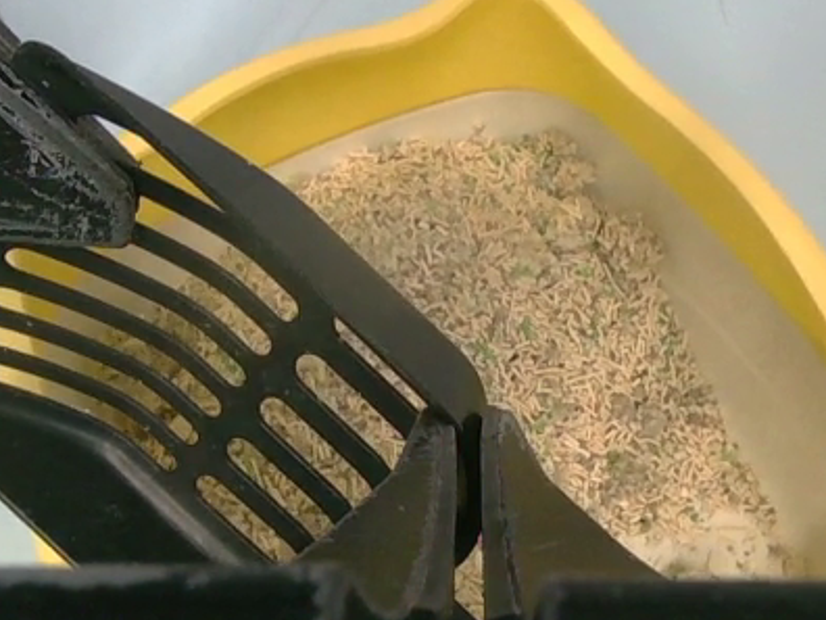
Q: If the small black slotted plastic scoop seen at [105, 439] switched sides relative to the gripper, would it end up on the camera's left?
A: No
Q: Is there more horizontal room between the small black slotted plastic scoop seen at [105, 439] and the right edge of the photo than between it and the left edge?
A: Yes
